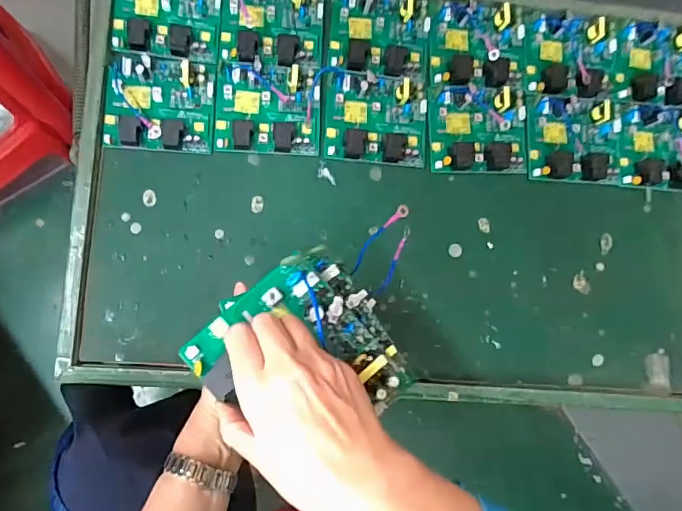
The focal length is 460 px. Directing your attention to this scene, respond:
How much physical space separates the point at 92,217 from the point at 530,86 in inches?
23.46

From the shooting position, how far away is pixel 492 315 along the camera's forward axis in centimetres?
62.0

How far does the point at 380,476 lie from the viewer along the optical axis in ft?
0.786

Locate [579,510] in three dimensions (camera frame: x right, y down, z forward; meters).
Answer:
(0.476, 0.516, 0.986)

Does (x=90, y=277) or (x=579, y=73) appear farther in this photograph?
(x=579, y=73)

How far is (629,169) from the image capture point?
2.252 feet

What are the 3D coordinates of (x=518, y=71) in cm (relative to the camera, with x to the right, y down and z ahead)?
(23.6, -24.8, 67.3)

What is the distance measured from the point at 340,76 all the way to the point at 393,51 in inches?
3.20

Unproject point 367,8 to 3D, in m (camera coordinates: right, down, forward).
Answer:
(0.031, -0.326, 0.635)

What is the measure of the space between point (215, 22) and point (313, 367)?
0.516 m

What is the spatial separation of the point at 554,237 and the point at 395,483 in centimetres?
49.9

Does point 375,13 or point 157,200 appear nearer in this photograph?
point 157,200

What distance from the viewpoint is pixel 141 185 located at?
21.48 inches

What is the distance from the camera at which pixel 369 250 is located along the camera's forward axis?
57.6 cm

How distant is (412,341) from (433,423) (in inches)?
15.60

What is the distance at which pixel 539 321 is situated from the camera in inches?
24.99

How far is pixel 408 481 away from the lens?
0.816 feet

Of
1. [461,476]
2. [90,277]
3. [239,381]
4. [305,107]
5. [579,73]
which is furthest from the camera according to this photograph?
[461,476]

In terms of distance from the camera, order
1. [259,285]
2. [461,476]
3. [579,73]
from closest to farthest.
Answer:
1. [259,285]
2. [579,73]
3. [461,476]

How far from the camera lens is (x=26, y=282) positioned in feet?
2.764

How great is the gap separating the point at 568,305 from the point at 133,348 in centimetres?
55.5

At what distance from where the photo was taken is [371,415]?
0.264m

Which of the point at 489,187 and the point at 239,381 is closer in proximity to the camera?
the point at 239,381
